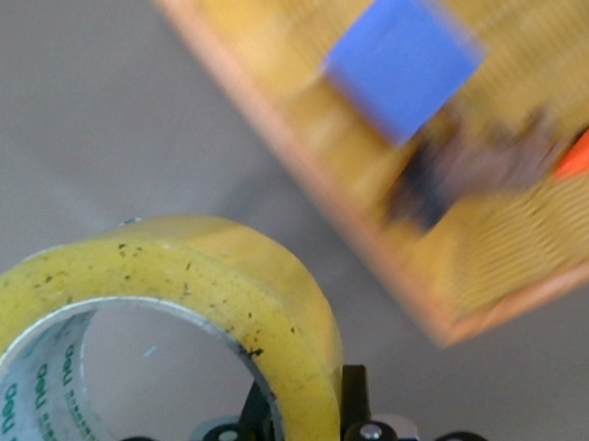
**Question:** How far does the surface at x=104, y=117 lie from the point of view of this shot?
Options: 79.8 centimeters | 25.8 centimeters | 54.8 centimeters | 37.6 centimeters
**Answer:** 37.6 centimeters

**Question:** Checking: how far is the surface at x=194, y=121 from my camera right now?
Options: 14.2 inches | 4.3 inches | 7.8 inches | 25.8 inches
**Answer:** 14.2 inches

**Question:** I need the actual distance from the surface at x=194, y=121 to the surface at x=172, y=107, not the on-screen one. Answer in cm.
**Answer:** 1.8 centimeters

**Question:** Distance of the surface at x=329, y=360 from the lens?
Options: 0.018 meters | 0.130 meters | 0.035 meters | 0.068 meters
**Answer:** 0.130 meters

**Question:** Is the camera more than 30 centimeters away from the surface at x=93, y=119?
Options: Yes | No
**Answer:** Yes

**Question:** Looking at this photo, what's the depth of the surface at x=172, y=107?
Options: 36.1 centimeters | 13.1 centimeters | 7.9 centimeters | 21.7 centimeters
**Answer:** 36.1 centimeters

